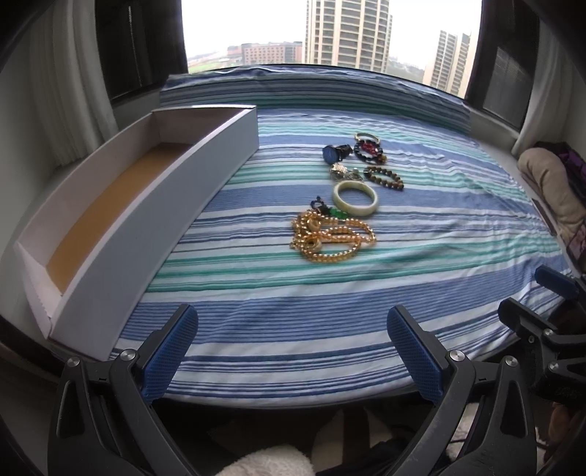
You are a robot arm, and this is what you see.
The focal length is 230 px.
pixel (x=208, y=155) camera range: 12.0 in.
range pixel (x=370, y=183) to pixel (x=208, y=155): 11.2 in.
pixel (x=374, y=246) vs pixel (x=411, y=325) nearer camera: Pixel (x=411, y=325).
